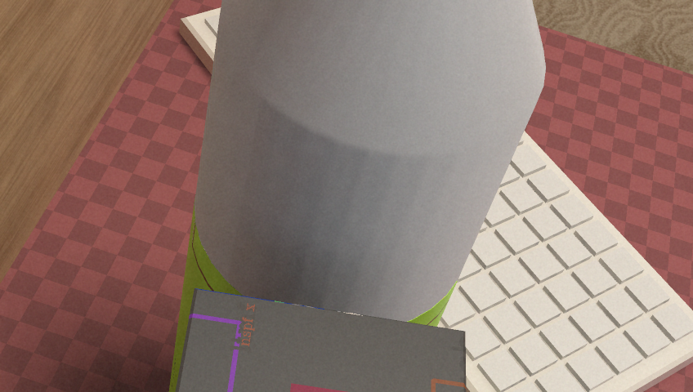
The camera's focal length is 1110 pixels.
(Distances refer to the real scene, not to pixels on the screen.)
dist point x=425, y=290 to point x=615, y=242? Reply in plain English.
About 26.2 cm.
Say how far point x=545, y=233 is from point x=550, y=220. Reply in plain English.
Close to 1.0 cm.
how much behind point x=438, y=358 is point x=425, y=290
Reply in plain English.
Depth difference is 4.6 cm.
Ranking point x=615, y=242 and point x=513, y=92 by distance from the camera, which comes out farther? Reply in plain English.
point x=615, y=242
